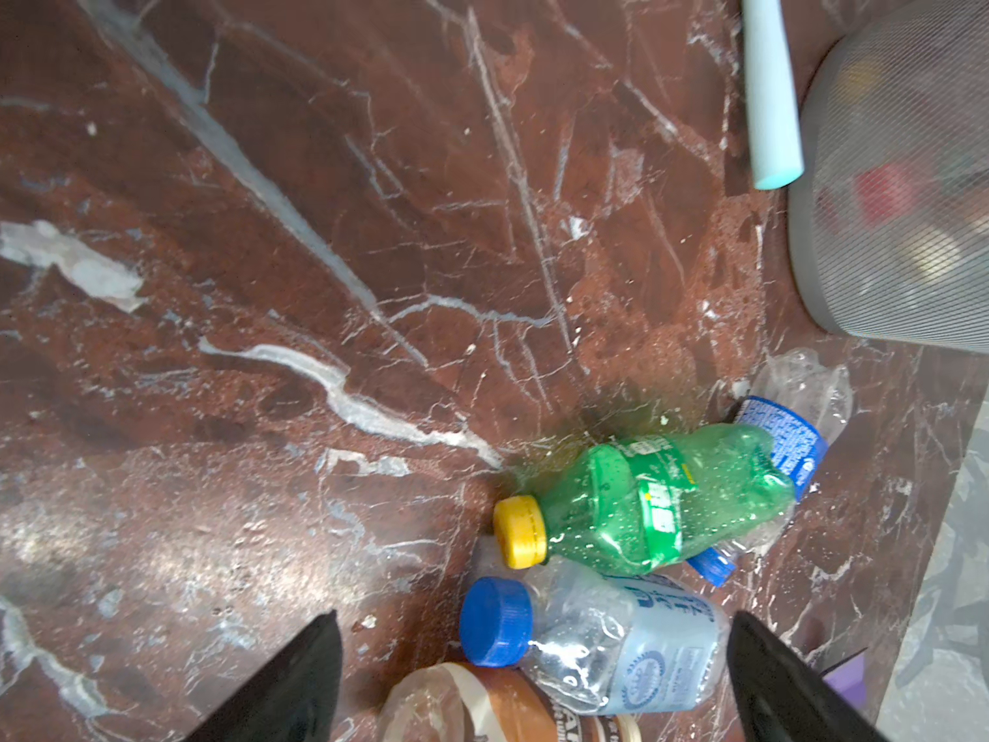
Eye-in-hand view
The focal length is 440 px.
1. After spinning the image a full circle, would the green bottle at pixel x=660, y=495 lie right or left of centre?
right
2. If this photo were printed mirror-reversed across a two-page spread, which page would the green bottle at pixel x=660, y=495 be on, right or left?
left
